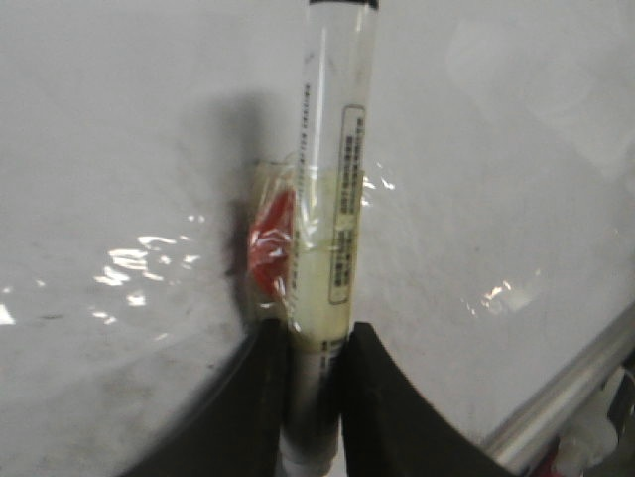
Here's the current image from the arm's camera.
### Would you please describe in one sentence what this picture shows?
A white pen-like tube with a black band and printed lettering is seen close up between dark gripper fingers, in front of a small red and cream item in shiny wrapping on a grey surface.

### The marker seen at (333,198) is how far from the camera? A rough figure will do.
roughly 0.10 m

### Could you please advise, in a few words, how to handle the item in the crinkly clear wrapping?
Gently, without tearing the wrapping.

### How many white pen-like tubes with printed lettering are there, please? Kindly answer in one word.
One

